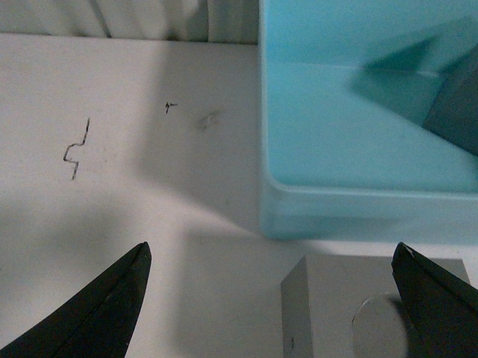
Q: How far apart are the fingertips and the box located at (354,71) (centimeters)?
A: 32.4 cm
